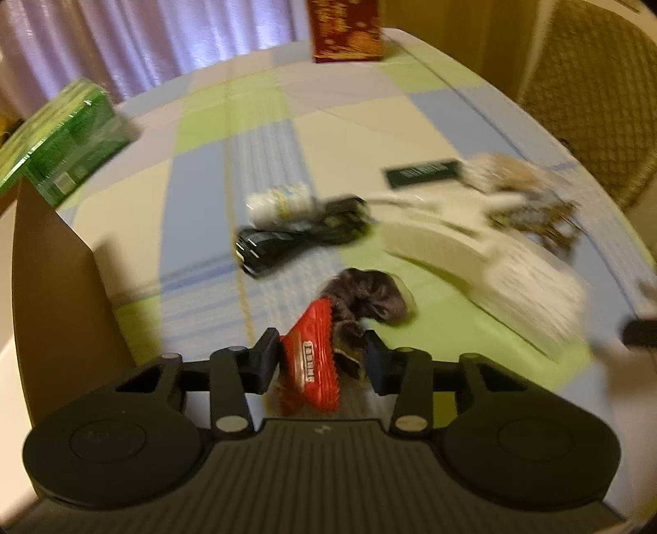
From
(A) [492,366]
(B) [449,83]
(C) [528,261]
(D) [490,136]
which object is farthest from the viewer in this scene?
(B) [449,83]

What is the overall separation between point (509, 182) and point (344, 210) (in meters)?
0.14

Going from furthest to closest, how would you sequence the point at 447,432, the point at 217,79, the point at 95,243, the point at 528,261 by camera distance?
1. the point at 217,79
2. the point at 95,243
3. the point at 528,261
4. the point at 447,432

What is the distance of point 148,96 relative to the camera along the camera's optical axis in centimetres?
42.6

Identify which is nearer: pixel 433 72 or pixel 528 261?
pixel 528 261

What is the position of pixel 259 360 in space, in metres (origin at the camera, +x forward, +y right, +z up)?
(0.107, -0.023, -0.036)

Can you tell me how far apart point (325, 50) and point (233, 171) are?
260 millimetres

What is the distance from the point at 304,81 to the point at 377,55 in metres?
0.12

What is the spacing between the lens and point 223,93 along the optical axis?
0.38 meters

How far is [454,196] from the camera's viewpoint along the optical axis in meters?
0.22

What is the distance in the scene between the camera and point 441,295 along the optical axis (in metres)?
0.19

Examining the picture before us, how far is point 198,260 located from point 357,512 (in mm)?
220

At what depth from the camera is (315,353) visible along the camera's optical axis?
0.427ft

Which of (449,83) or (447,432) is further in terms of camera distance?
(449,83)

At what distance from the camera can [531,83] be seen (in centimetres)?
57.3

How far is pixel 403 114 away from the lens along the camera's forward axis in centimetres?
30.4

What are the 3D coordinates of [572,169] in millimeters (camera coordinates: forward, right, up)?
(245, 278, 103)

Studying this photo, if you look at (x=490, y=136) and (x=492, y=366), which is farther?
(x=490, y=136)

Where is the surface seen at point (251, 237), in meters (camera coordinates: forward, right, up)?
(0.206, -0.049, 0.017)

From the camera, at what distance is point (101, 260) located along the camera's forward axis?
0.24 meters

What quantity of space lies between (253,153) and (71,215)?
0.820 feet

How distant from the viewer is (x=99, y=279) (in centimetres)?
22.4

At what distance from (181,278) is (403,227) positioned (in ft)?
0.55
